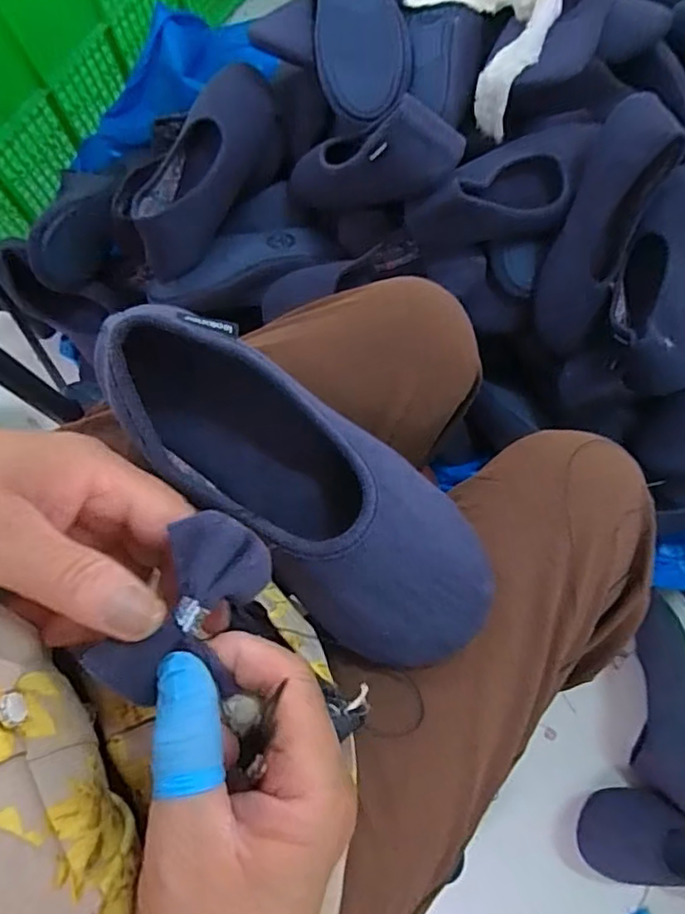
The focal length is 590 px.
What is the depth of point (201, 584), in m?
0.201
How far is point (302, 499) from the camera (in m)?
0.273
